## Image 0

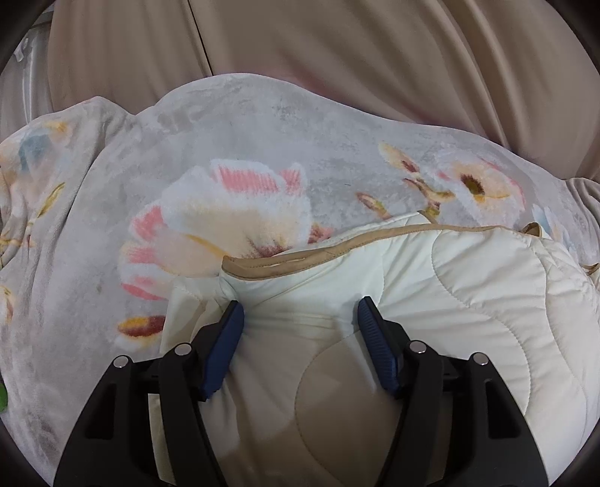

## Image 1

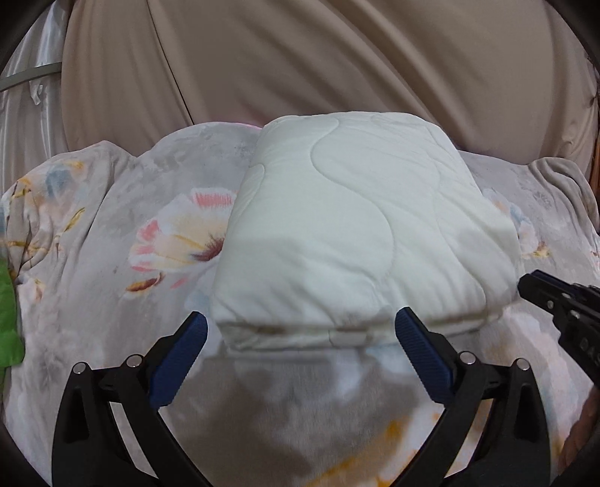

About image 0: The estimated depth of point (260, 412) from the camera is 8.8 centimeters.
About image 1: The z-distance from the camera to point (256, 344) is 14.0 centimeters.
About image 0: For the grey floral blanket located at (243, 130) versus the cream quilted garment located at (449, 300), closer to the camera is the cream quilted garment.
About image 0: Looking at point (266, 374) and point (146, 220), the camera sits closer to point (266, 374).
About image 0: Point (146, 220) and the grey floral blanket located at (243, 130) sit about 15.0 centimeters from each other.
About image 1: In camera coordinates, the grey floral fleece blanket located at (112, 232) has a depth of 28.1 centimeters.
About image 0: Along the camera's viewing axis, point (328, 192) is 21.1 centimeters out.
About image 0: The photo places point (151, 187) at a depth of 20.5 centimeters.
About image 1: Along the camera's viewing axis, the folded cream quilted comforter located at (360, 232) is 12.0 centimeters out.
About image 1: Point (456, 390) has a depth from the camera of 4.8 centimeters.
